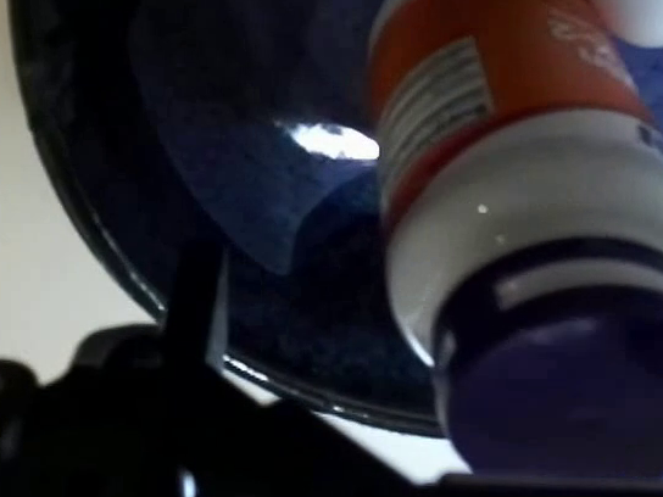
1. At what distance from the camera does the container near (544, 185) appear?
13.8 centimetres.
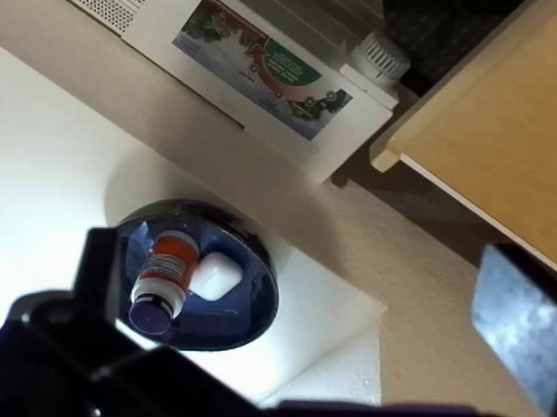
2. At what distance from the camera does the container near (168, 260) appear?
64.5 centimetres.
